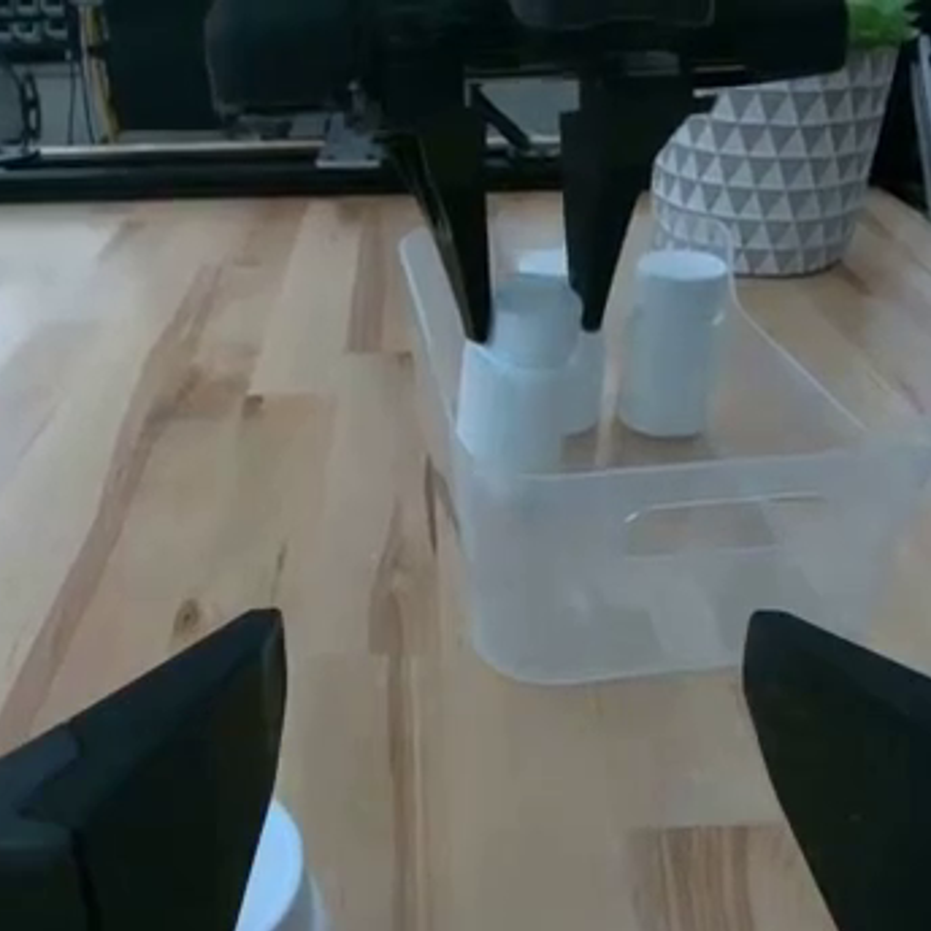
Q: If the gripper fingers can only open to 30 mm, is the bottle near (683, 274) narrow enough to fit between them?
A. No B. Yes
A: A
Q: When the potted plant is moved over to the bottle, does it end up farther from the camera or closer to it?
A. closer B. farther
A: A
